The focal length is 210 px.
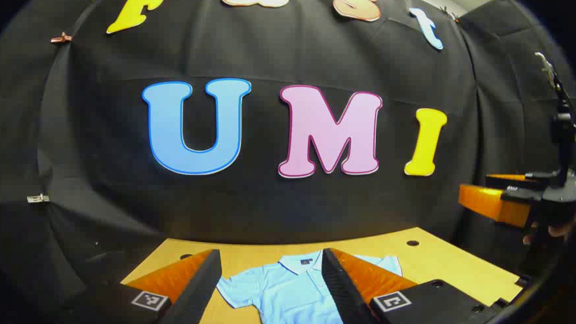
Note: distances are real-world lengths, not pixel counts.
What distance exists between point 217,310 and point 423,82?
105.6cm

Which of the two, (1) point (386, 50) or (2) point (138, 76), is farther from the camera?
(1) point (386, 50)

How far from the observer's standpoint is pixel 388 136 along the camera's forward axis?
2.213ft

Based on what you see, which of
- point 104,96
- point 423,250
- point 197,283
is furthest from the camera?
point 423,250

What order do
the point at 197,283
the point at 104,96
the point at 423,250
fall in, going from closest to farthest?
the point at 197,283 < the point at 104,96 < the point at 423,250

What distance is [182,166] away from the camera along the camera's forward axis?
57.6 cm

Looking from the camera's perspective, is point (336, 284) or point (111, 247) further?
point (111, 247)

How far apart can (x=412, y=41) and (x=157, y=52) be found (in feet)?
3.170

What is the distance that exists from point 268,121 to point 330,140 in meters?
0.200

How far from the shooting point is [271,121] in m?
0.604

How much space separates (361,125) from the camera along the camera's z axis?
64.7 centimetres

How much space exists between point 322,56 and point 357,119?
0.257 meters

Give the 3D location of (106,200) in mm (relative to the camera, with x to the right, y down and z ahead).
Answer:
(-640, 160, 534)

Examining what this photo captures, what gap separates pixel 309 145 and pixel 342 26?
507 millimetres

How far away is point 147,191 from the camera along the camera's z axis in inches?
23.00

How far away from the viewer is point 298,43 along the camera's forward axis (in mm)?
579

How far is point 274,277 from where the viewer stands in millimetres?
535

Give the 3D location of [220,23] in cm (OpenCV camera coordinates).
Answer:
(-21.7, -52.2, 53.3)

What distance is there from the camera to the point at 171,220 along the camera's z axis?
65.0 centimetres

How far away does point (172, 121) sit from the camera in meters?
0.551

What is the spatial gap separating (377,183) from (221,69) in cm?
67.2

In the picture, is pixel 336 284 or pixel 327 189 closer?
pixel 336 284

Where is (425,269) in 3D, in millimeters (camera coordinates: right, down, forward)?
(436, 385, 474)
